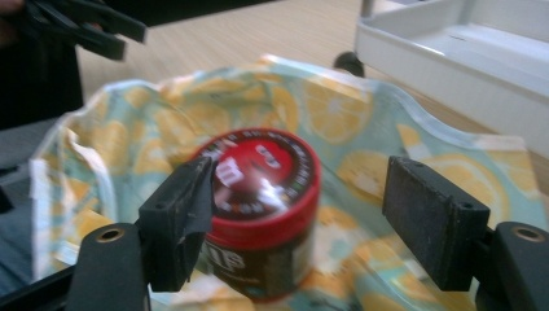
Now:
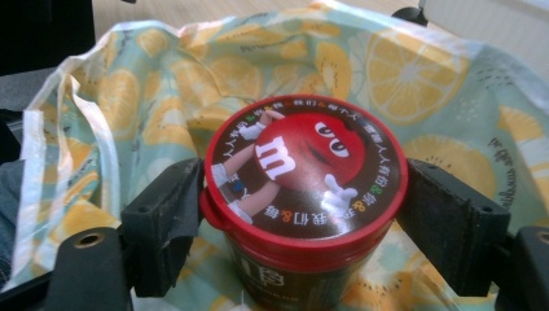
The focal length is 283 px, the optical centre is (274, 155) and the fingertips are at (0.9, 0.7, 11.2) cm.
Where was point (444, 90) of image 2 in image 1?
[360, 115]
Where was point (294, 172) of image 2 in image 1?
[242, 180]
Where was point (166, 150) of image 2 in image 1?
[152, 178]
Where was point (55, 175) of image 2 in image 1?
[60, 208]
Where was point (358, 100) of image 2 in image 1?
[304, 128]
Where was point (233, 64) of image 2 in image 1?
[205, 108]
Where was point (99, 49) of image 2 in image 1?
[94, 107]
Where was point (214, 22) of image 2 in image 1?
[187, 77]
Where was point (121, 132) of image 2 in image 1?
[114, 169]
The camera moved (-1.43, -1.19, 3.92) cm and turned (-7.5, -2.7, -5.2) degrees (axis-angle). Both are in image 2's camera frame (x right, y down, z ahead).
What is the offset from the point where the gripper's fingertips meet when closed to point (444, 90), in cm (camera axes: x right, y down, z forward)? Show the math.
In image 1: (360, 115)
Lens distortion: small
With the camera's turn undone = (360, 115) rotated by (7.5, 2.7, 5.2) degrees = (382, 84)
Parallax in x = 382 - 444 = -62 px
Pixels from centre = 382 - 274 = 108 px
Depth = (focal length * move right - pixels from centre * move ahead) / parallax = (283 * (-1.43) - 108 * 3.92) / (-62) = (-404.69 - 423.36) / (-62) = -828.05 / (-62) = 13.4 cm
Right of the camera: about 8.2 cm
Down from the camera: about -3.1 cm
Offset = (right, down, depth) - fingertips = (8.2, -3.1, 13.4) - (0.9, 0.7, 11.2) = (7.3, -3.8, 2.2) cm
Would closing now pinch that exact spot? no
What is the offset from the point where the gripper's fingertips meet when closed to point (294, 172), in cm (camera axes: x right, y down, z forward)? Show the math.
In image 1: (242, 180)
Lens distortion: small
With the camera's turn undone = (242, 180) rotated by (7.5, 2.7, 5.2) degrees = (255, 141)
Parallax in x = 255 - 294 = -39 px
Pixels from centre = 255 - 274 = -19 px
Depth = (focal length * move right - pixels from centre * move ahead) / parallax = (283 * (-1.43) - (-19) * 3.92) / (-39) = (-404.69 - (-74.48)) / (-39) = -330.21 / (-39) = 8.5 cm
Right of the camera = (x - centre x) * depth / focal length = (294 - 274) * 8.5 / 283 = 0.6 cm
Down from the camera = (y - centre y) * depth / focal length = (172 - 155) * 8.5 / 283 = 0.5 cm
Offset = (right, down, depth) - fingertips = (0.6, 0.5, 8.5) - (0.9, 0.7, 11.2) = (-0.3, -0.2, -2.7) cm
Would closing now pinch that exact spot? maybe
